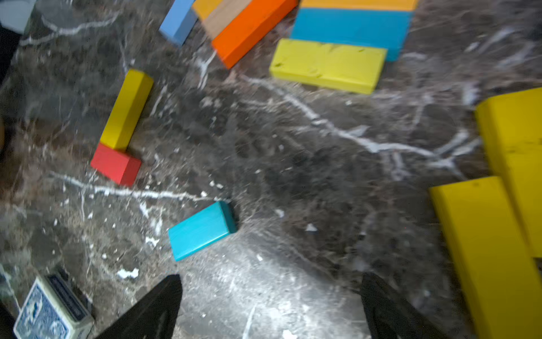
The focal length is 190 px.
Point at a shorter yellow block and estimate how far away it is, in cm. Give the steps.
Position in the image: (345, 67)
Endpoints: (274, 54), (380, 72)
Size in the image = √((380 − 274)² + (72 − 54)²) = 108 px
Actual size ≈ 8.9 cm
Distance from the camera = focal length × actual size / size in the image = 190 × 8.9 / 108 = 15.7 cm
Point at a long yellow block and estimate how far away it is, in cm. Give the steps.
Position in the image: (130, 101)
Endpoints: (111, 148), (142, 72)
Size in the image = √((142 − 111)² + (148 − 72)²) = 82 px
Actual size ≈ 9.1 cm
Distance from the camera = focal length × actual size / size in the image = 190 × 9.1 / 82 = 21.1 cm
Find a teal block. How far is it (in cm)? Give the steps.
Position in the image: (211, 224)
Endpoints: (171, 245), (231, 214)
Size in the image = √((231 − 171)² + (245 − 214)²) = 68 px
Actual size ≈ 6.3 cm
Distance from the camera = focal length × actual size / size in the image = 190 × 6.3 / 68 = 17.6 cm
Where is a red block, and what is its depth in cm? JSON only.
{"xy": [111, 163], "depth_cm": 21.6}
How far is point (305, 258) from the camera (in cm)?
15.3
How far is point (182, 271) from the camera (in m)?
0.18
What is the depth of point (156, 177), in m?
0.21
